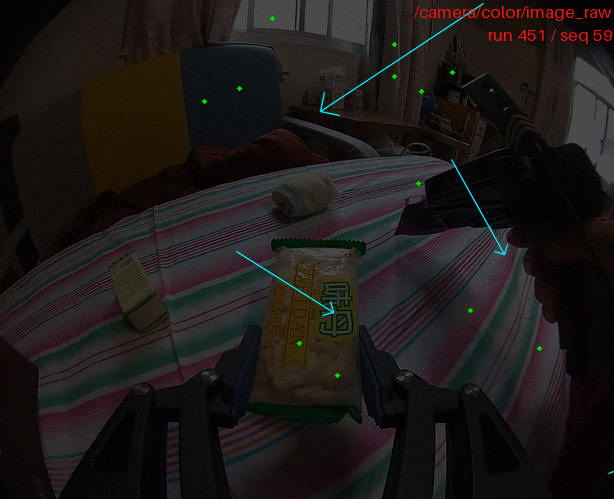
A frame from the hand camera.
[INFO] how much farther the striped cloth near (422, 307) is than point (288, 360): 9cm
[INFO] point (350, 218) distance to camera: 28cm
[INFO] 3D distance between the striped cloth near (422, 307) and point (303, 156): 35cm
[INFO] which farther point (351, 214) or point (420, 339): point (351, 214)
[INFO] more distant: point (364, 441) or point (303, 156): point (303, 156)
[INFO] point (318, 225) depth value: 27cm
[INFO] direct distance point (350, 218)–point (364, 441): 24cm
